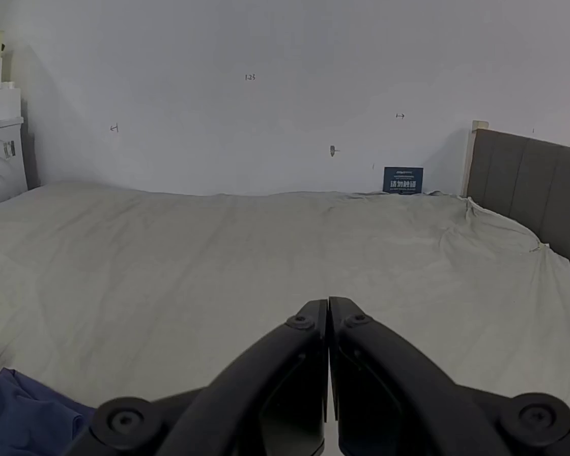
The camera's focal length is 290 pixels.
- estimated depth of the spot at pixel <379, 319>: 47.9 centimeters
- the spot at pixel <459, 234> camera range: 72.2 centimeters
- distance from camera to the spot at pixel <167, 50>: 99.2 centimeters
- the spot at pixel <134, 115> depth (from camera): 111.3 centimeters
